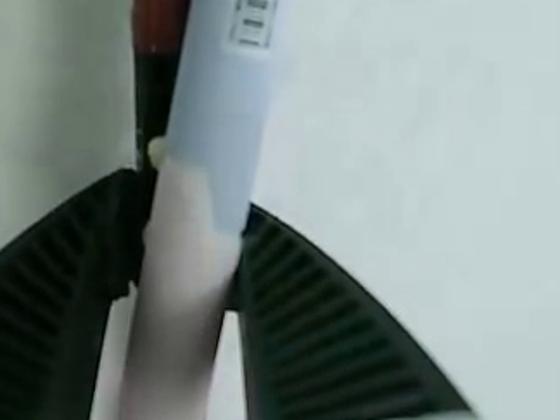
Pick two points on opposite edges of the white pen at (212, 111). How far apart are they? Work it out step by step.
Real span: about 1.3 cm
Edges: (173, 104), (264, 122)
Span in pixels = sqrt((264 - 173)^2 + (122 - 104)^2) = 93 px
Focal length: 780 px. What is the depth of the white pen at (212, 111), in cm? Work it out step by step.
Distance from the camera = focal length * real span / span in pixels = 780 * 1.3 / 93 = 10.9 cm
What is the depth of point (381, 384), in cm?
9.2
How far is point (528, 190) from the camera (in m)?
0.15
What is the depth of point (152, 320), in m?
0.12
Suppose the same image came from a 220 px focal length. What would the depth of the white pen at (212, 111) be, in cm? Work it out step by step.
Distance from the camera = focal length * real span / span in pixels = 220 * 1.3 / 93 = 3.1 cm
